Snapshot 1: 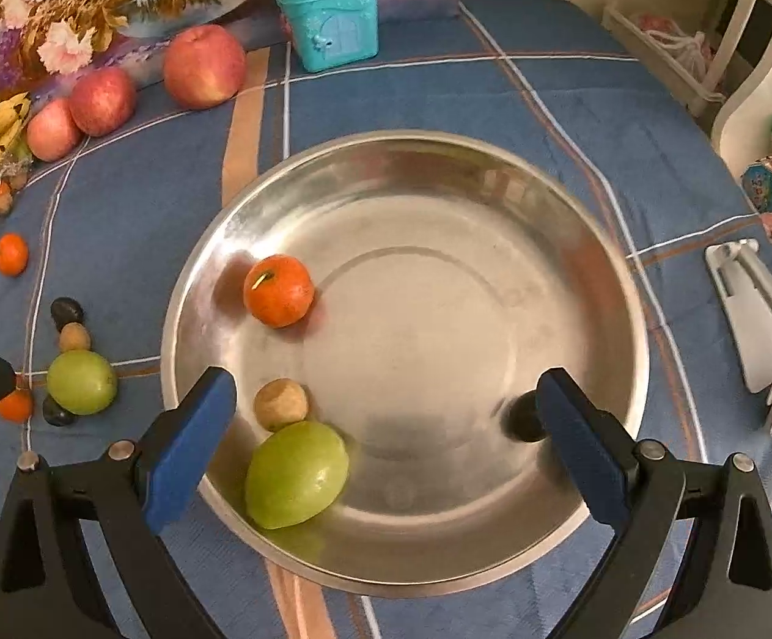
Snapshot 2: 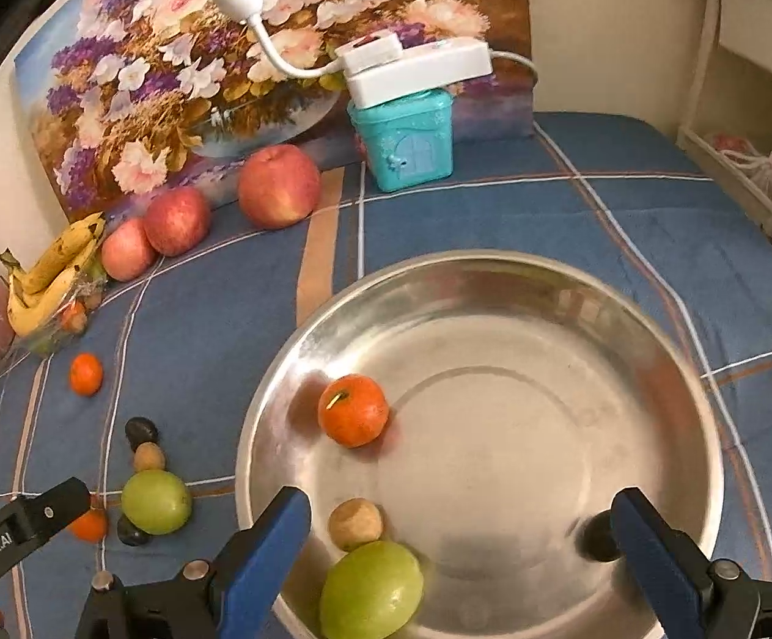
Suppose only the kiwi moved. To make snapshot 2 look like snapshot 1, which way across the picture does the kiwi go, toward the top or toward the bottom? Toward the top
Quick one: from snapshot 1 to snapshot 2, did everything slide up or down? Down
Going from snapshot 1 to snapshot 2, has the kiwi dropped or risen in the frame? Dropped
